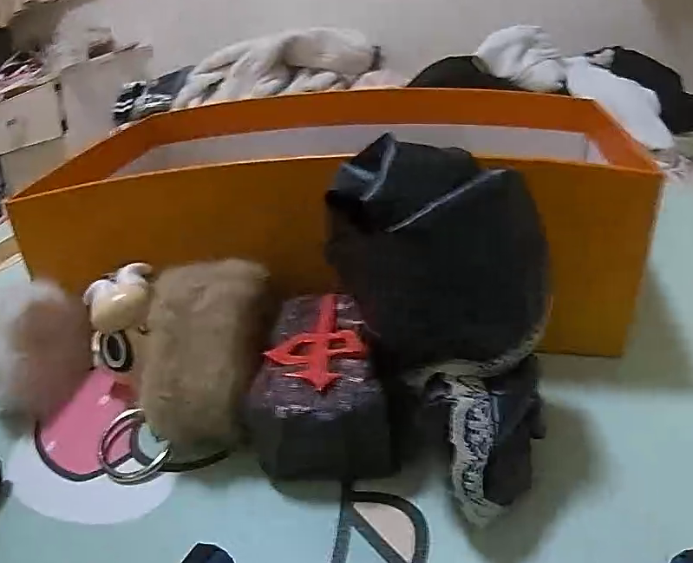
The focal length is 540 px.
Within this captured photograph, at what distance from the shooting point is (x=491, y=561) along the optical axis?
10.6 centimetres

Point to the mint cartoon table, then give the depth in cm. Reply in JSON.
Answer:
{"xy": [624, 449], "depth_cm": 13.0}

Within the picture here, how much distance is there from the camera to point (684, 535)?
0.332 feet

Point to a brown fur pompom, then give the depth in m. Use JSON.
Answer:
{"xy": [199, 353], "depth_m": 0.137}

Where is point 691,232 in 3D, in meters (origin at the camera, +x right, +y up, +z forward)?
(0.189, 0.038, 0.256)

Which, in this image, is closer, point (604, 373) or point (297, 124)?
point (604, 373)

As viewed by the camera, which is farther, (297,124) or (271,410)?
(297,124)

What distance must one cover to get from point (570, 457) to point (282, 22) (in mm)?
1531

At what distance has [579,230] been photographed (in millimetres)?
146

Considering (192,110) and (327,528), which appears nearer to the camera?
(327,528)

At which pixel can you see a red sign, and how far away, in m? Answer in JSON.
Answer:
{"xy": [322, 361], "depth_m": 0.132}

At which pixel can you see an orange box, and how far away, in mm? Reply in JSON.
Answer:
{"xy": [243, 214], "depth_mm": 175}

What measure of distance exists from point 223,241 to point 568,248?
0.11 metres

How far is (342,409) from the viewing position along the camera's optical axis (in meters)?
0.12

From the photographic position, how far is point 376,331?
130mm

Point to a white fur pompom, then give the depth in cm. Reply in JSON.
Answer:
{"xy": [24, 343], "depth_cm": 17.1}

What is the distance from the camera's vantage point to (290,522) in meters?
0.12

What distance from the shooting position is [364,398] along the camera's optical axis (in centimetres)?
12.3

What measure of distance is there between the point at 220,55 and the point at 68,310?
49.21 inches

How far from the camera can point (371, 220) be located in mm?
116

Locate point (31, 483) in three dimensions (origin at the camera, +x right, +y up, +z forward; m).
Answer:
(-0.107, -0.057, 0.146)

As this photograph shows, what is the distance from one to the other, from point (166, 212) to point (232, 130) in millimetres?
130
